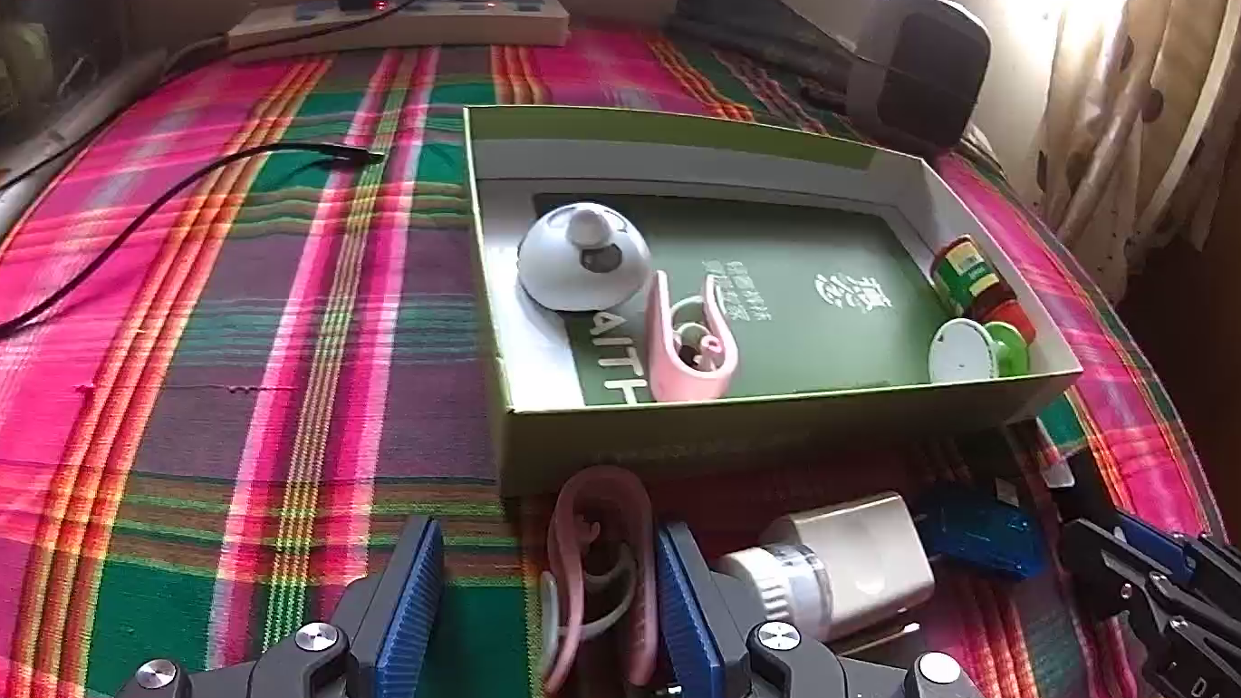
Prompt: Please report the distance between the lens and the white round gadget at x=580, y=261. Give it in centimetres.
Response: 16.9

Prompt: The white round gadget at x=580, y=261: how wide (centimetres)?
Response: 4.2

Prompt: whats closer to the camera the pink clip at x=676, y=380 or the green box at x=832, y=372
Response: pink clip

